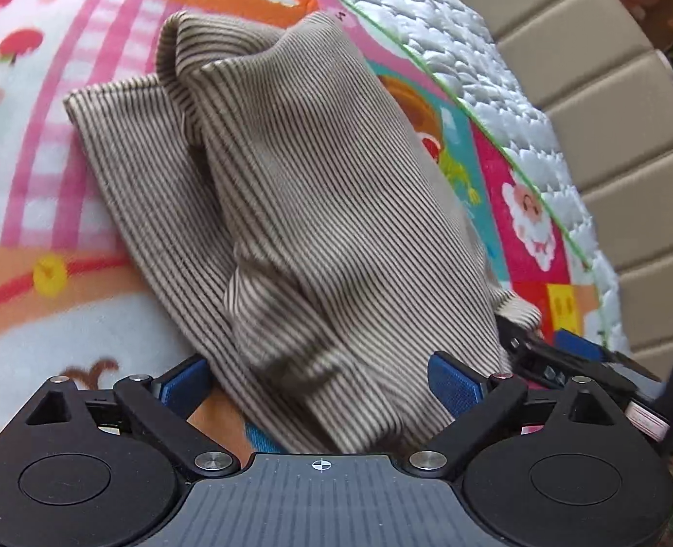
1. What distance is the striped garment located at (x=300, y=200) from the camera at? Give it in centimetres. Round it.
Maybe 15 centimetres.
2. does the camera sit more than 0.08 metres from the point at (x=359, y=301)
Yes
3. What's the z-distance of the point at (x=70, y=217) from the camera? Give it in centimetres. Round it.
Somewhere near 12 centimetres.
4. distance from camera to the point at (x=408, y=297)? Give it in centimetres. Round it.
Around 17 centimetres.
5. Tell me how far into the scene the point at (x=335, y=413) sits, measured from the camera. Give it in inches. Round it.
I'd say 6 inches.
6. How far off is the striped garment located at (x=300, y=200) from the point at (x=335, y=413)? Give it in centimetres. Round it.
~9 centimetres
